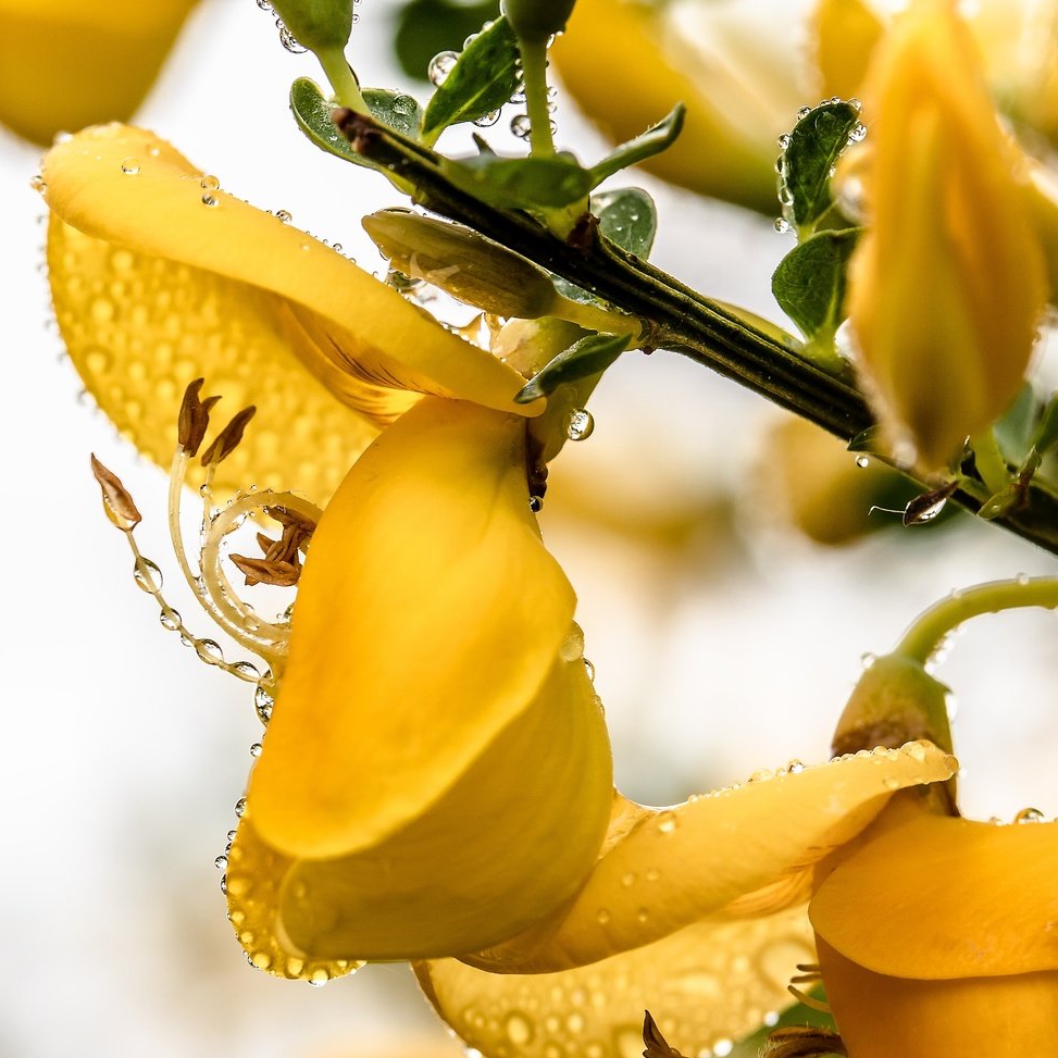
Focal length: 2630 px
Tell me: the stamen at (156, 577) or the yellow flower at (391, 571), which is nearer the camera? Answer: the yellow flower
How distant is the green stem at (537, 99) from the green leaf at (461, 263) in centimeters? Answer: 0.6 centimetres
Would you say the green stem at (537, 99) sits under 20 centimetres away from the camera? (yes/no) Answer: yes
